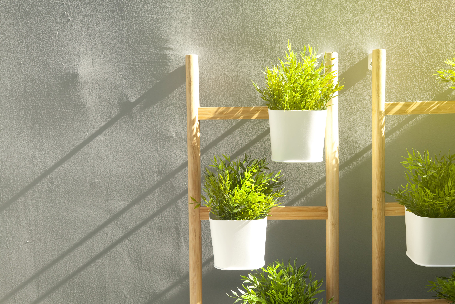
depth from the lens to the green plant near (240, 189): 92.5 cm.
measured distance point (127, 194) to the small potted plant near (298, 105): 57.1 cm.
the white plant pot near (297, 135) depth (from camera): 92.4 cm.
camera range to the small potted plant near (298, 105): 92.2 cm.
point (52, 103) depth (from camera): 116.1 cm.
